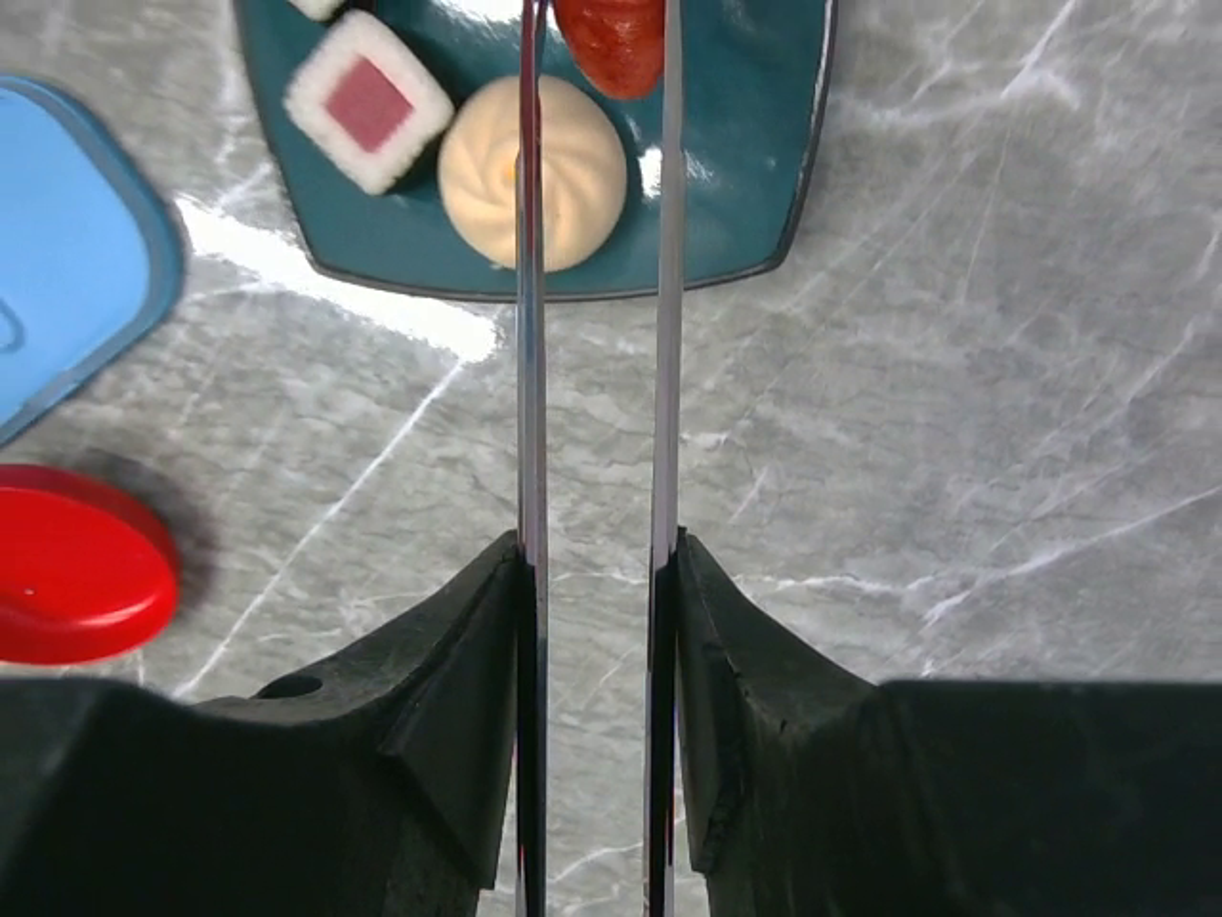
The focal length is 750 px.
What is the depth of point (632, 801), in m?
0.379
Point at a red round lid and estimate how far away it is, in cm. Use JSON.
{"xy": [86, 554], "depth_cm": 34.3}
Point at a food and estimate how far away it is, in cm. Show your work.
Position in the image: (363, 96)
Edges: (316, 49), (418, 152)
Size in the image = sqrt((418 - 316)**2 + (152 - 49)**2) = 145 px
Actual size ~ 4.1 cm
Distance = focal length * actual size / size in the image = 750 * 4.1 / 145 = 21.2 cm
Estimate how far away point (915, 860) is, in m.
0.029
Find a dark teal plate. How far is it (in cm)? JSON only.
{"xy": [757, 58], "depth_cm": 22.6}
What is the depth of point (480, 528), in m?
0.326
